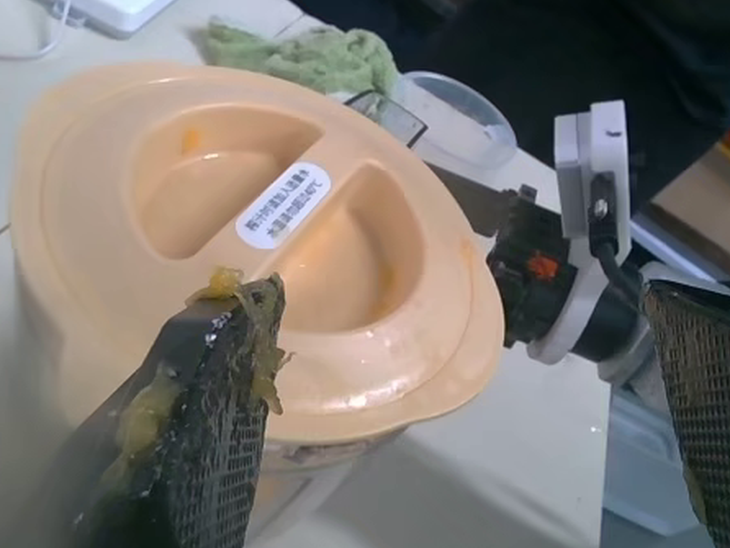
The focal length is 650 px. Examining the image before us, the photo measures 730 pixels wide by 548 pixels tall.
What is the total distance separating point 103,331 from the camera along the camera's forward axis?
0.487ft

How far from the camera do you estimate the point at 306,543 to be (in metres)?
0.30

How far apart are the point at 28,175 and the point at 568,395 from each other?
38.0cm

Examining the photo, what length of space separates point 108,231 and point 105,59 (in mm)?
366

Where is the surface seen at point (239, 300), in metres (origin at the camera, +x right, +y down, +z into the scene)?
(-0.017, 0.003, 0.089)

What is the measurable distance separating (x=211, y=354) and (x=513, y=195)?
245mm

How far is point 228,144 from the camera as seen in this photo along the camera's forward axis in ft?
0.72

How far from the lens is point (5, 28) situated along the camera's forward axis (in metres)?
0.45

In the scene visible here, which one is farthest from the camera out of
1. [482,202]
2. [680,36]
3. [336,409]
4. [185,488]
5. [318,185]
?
[680,36]

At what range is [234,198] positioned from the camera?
0.697 feet

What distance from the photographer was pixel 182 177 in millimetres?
208

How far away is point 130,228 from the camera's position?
0.551ft

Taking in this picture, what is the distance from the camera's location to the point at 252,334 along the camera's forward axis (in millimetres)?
90

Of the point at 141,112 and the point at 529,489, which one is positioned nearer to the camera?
the point at 141,112

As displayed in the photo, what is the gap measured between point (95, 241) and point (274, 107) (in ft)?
0.28

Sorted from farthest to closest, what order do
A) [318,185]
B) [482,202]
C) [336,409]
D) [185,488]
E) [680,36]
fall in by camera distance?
1. [680,36]
2. [482,202]
3. [318,185]
4. [336,409]
5. [185,488]

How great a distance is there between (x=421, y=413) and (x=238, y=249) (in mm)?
66

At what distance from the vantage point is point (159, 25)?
530 mm

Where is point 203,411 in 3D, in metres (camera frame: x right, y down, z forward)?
(-0.017, 0.014, 0.068)

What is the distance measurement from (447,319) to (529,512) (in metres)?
0.23

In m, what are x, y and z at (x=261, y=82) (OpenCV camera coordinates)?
(-0.037, -0.068, 0.229)

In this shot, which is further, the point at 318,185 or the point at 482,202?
the point at 482,202
